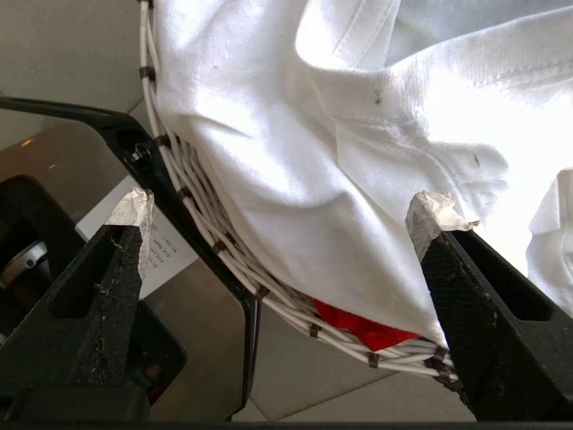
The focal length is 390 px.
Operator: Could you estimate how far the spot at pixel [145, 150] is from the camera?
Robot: 38.3cm.
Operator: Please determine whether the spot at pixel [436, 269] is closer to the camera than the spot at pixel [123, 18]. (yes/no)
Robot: Yes.
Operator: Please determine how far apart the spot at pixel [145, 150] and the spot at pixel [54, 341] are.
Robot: 34.6cm.
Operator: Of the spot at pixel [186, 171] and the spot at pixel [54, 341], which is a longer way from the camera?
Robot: The spot at pixel [186, 171].
